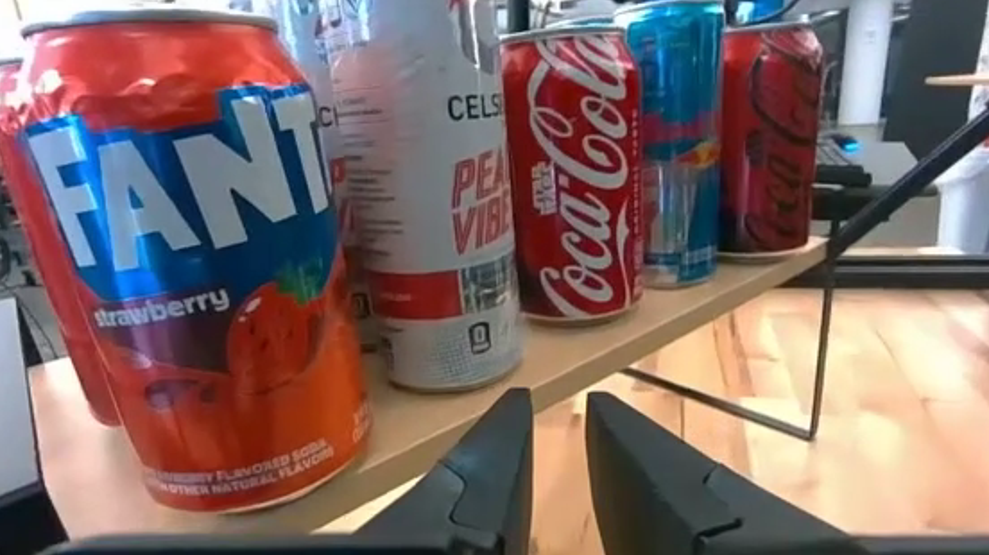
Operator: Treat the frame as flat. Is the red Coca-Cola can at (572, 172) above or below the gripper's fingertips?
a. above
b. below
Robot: a
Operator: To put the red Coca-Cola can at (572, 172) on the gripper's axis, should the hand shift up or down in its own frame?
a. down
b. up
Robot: b
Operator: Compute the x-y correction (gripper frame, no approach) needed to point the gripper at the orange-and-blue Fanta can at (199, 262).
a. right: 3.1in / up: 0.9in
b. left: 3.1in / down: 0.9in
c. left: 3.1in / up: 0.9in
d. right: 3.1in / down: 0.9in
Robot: c
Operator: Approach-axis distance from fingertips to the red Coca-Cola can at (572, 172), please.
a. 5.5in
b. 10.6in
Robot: a
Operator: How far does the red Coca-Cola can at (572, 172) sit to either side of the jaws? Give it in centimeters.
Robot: Right: 1.5cm
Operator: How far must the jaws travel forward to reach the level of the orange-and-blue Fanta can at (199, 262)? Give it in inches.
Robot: 1.1in
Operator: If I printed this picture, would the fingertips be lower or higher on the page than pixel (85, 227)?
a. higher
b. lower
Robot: b
